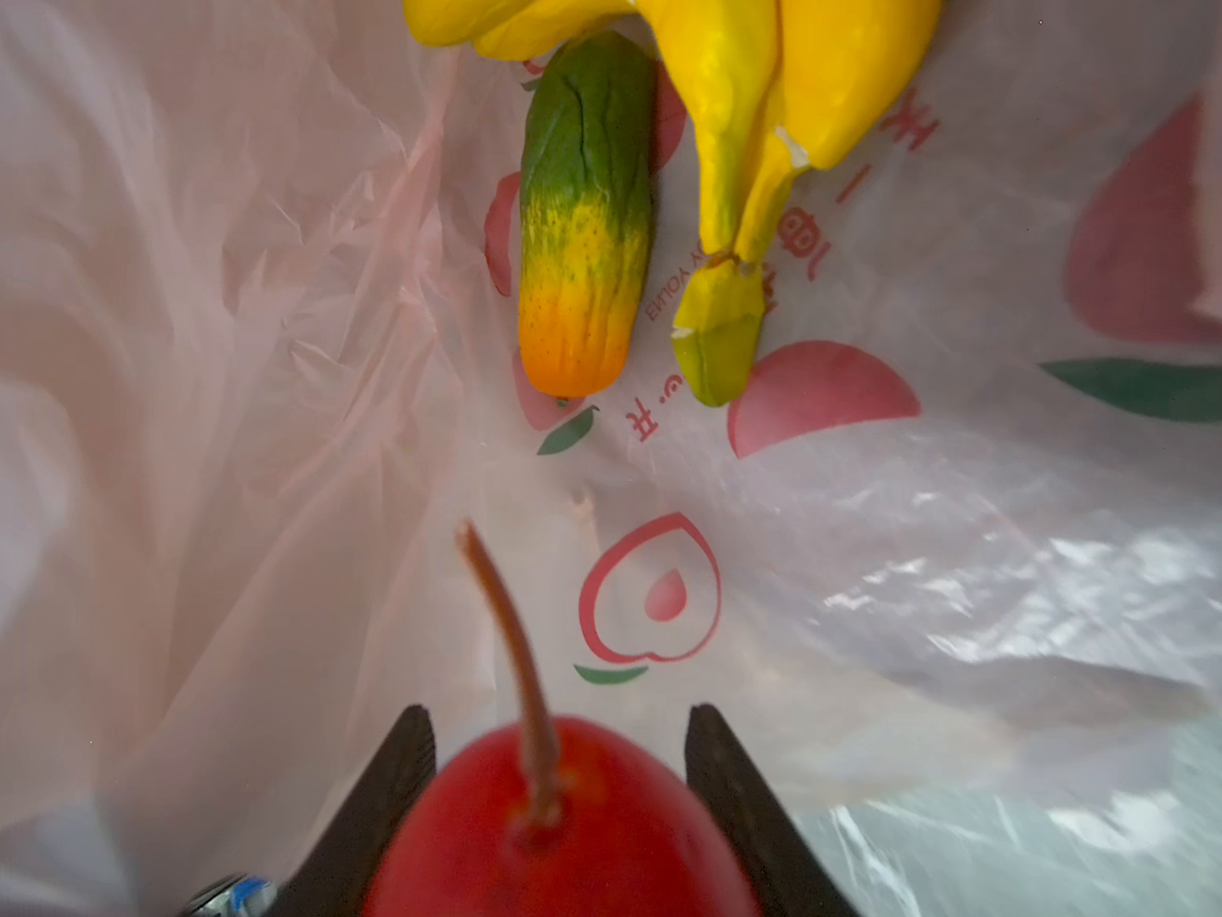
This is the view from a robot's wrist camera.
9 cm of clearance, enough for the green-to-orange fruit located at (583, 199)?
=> Yes
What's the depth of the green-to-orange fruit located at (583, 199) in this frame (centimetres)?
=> Somewhere near 18.2 cm.
